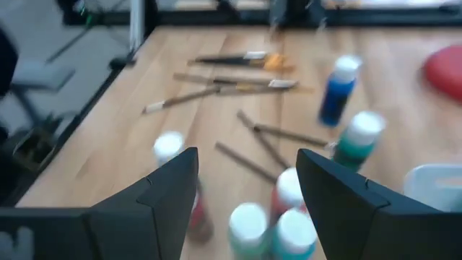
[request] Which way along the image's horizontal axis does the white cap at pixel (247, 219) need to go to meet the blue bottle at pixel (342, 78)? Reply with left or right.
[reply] right
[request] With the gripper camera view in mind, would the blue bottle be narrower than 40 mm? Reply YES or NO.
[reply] YES
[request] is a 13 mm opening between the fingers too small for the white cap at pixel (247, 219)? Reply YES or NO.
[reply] YES
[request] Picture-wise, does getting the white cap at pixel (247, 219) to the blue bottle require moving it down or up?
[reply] up
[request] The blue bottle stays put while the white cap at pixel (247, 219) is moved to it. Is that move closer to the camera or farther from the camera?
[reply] farther
